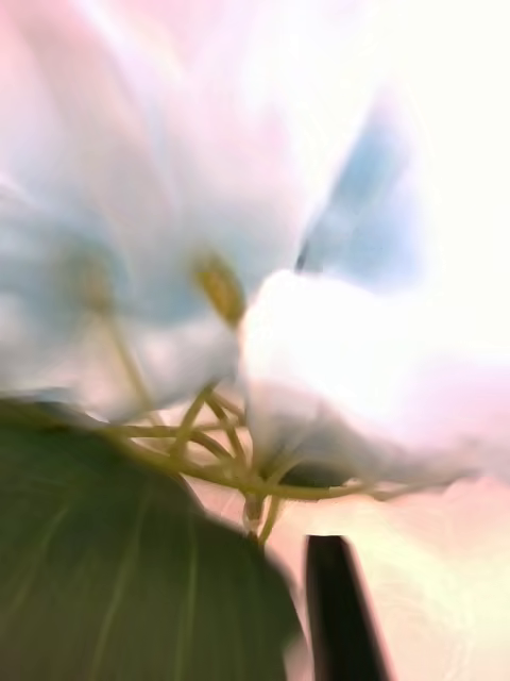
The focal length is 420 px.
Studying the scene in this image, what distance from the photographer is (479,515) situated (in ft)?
0.435

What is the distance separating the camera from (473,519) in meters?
0.133
